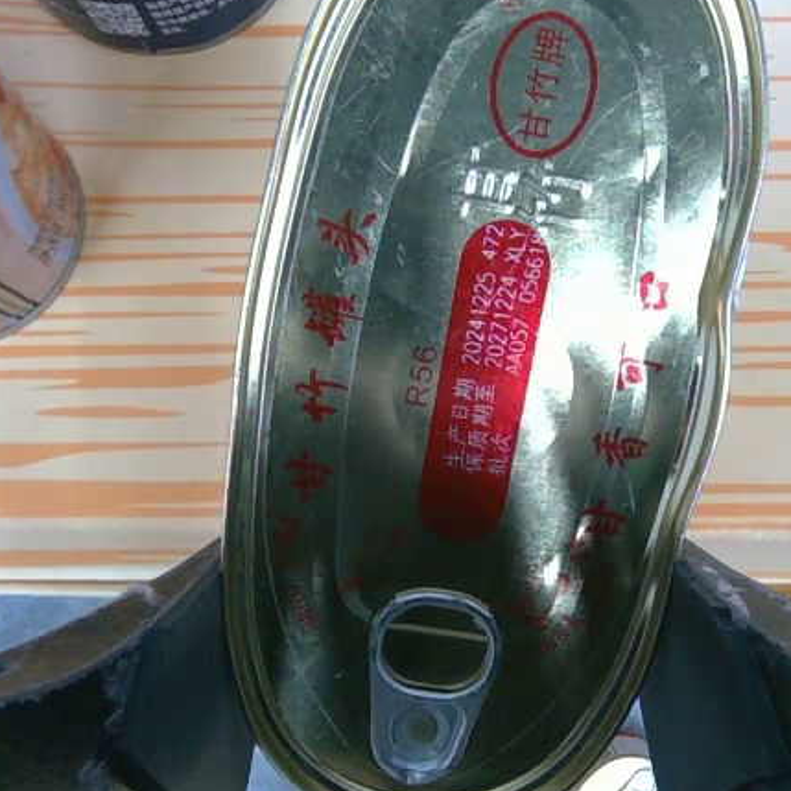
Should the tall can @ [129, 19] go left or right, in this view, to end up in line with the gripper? Right
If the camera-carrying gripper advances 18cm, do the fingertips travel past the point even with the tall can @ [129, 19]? Yes
